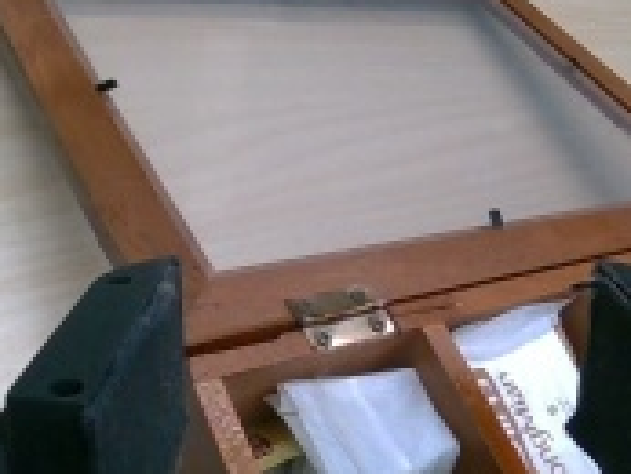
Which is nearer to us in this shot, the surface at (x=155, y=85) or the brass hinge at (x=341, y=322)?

the brass hinge at (x=341, y=322)

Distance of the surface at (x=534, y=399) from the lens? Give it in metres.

0.216 metres

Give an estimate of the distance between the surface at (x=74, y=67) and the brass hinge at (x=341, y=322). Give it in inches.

4.5 inches

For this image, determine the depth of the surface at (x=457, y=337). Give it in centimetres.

20.8 centimetres

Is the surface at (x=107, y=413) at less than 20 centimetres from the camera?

yes

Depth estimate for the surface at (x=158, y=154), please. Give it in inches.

10.5 inches

